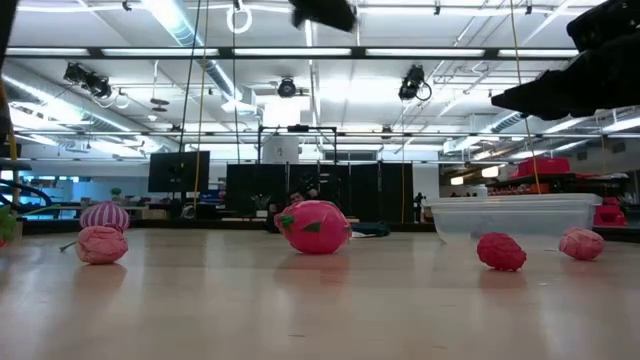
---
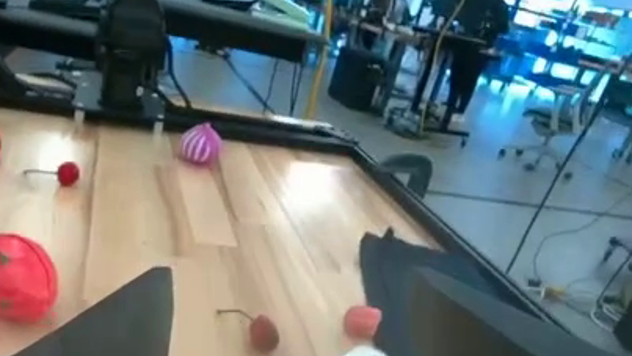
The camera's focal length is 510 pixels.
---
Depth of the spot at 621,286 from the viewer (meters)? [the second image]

2.82 metres.

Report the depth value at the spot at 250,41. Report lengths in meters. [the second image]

1.01 metres.

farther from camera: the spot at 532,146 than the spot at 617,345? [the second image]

Yes.

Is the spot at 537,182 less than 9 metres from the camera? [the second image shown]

Yes.

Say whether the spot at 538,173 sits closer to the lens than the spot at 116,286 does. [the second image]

No.

